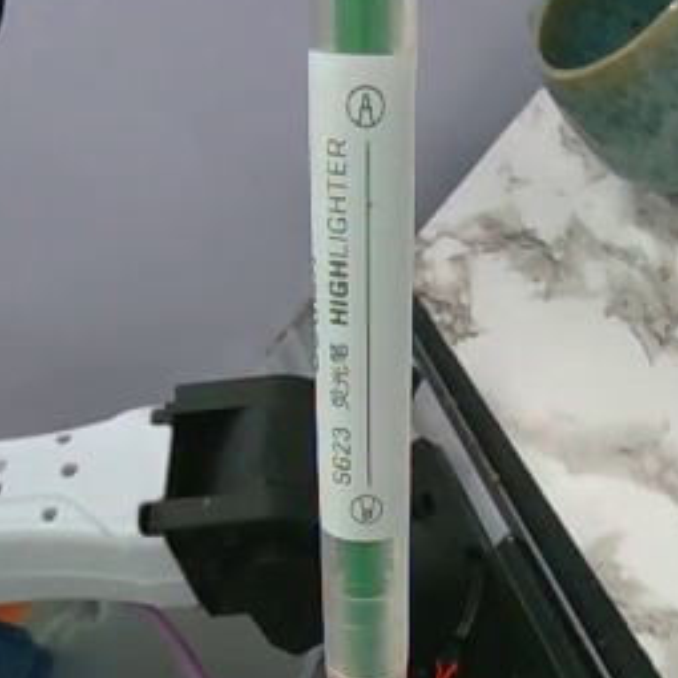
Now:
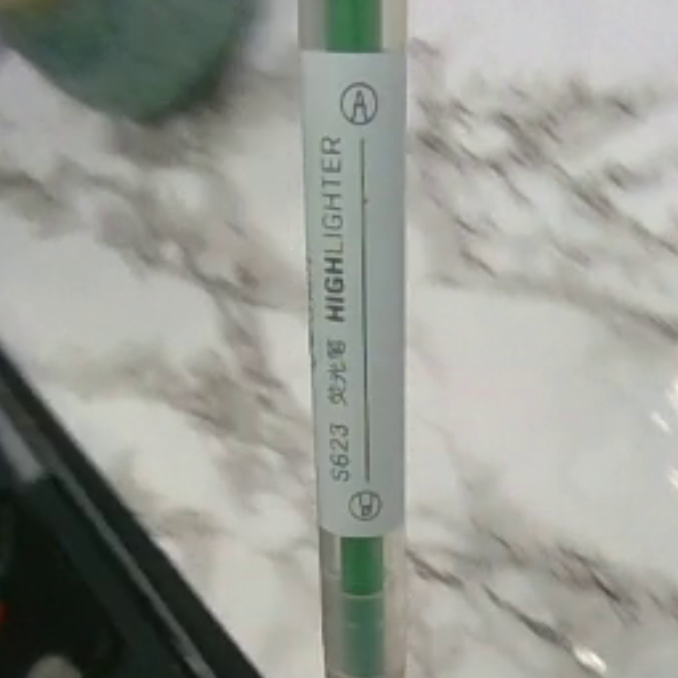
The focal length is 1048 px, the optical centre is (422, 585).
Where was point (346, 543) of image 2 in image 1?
moved
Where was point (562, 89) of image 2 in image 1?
out of view
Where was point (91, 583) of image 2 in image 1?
[555, 661]
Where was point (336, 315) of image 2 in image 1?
moved
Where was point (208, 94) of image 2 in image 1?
out of view
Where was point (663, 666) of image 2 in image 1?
out of view
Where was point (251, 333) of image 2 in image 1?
out of view
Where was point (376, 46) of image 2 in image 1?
moved
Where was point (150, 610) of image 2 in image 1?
out of view
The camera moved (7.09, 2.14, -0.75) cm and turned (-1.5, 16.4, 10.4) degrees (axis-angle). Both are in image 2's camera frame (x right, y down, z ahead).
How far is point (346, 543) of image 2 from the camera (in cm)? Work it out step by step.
Match in image 1: it moved, so can't triangulate
Estimated depth ≈ 11.7 cm
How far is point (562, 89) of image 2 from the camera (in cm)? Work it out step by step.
Match in image 1: out of view, so can't triangulate
Estimated depth ≈ 35.0 cm
